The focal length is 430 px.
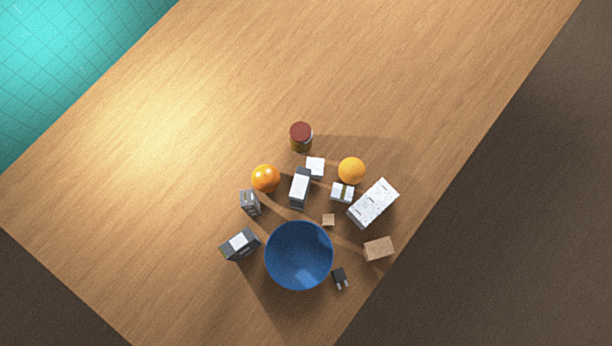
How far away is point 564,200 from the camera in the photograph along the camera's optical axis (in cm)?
219.0

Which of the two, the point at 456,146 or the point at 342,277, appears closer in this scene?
the point at 342,277

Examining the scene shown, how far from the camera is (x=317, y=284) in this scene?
1.154 metres

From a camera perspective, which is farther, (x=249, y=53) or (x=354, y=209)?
(x=249, y=53)

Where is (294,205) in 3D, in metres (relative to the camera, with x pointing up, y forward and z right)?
(-0.092, 1.212, -0.032)

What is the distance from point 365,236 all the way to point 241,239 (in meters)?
0.379

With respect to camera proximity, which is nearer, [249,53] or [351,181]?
[351,181]

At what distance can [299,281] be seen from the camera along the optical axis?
119.0 centimetres

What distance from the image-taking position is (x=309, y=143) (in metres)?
1.230

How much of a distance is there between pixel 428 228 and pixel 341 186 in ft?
3.563

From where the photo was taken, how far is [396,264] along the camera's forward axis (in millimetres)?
2112

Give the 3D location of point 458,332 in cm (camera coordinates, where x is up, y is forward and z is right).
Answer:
(-77.1, 203.4, 73.6)

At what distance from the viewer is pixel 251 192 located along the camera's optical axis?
1.095m

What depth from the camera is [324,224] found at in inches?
48.00

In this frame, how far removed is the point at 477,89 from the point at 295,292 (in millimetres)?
858

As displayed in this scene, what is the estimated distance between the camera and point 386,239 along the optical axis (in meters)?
1.190

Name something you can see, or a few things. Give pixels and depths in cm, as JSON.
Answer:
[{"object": "box", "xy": [239, 245], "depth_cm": 106.6}, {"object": "bowl", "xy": [299, 255], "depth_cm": 122.7}, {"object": "cube", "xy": [315, 167], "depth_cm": 124.2}, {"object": "jar", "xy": [300, 137], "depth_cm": 119.3}]

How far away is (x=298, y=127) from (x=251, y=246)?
350mm
